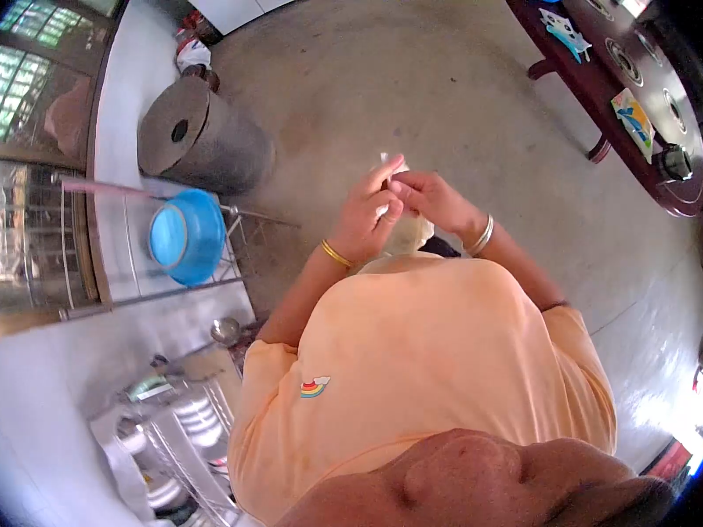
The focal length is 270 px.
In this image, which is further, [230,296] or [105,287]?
[230,296]

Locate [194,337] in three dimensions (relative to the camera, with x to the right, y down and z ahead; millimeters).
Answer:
(-697, 333, 1024)

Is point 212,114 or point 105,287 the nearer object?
point 105,287

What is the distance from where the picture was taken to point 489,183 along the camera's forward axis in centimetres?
128.3

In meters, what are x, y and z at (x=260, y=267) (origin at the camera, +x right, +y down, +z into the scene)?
(-0.534, 0.025, 1.515)

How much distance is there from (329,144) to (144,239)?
109.3cm

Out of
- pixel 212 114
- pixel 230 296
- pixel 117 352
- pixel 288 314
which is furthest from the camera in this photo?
pixel 230 296

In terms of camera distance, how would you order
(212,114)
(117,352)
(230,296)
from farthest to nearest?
(230,296), (212,114), (117,352)

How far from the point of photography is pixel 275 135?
147.3 centimetres

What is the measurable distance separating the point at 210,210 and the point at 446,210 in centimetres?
81.4

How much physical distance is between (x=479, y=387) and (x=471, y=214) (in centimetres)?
23.1

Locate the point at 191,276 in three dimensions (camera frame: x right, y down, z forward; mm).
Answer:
(-591, 47, 870)

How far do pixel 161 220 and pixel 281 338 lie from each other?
0.781 metres

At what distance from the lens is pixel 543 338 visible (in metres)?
0.201

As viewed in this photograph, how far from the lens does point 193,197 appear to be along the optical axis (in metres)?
0.836

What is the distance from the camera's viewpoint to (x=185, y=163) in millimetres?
844

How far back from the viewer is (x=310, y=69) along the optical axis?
1422 mm

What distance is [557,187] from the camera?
111.9 cm

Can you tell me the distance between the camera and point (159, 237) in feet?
2.647

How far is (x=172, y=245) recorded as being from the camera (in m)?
0.794

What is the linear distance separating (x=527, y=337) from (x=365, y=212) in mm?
234

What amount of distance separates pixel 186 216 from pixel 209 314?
0.588 metres
